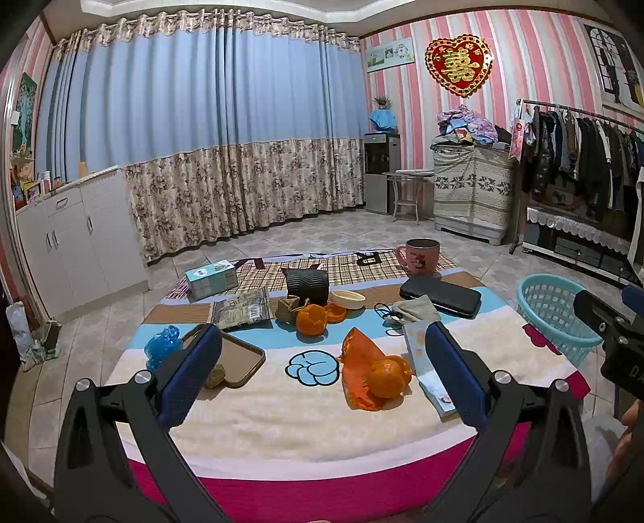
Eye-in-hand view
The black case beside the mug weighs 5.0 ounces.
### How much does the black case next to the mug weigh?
5.0 ounces

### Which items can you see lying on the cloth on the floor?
I can see a mug, a black cylinder, a black case, a shallow cream dish, a brown tray, orange round objects, an orange bag, a crumpled blue bag, a cable and some packets and boxes.

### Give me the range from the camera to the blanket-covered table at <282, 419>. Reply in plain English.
Somewhere near 23.3 cm.

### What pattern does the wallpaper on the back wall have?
Pink and white vertical stripes

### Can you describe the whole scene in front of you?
I'm looking at a room with a tiled floor, where a colourful cloth is spread out with assorted household items on it. Behind it are long curtains, a white cabinet, a covered piece of furniture piled with fabric, and a rack of dark clothes. My black gripper parts show along the bottom and right of the view.

